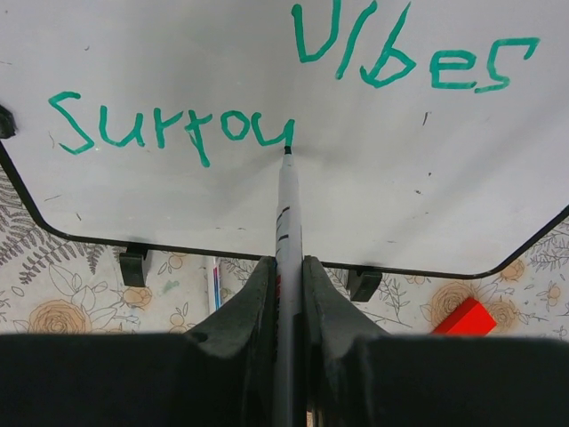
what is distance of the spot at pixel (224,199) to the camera Approx. 8.1 inches.
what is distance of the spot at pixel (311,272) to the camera Approx. 4.8 inches.
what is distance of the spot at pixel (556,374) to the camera Approx. 1.2 inches.
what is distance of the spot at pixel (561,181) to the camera Approx. 7.3 inches.
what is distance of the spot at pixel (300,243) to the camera Approx. 5.5 inches.
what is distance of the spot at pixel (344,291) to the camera Approx. 11.2 inches.
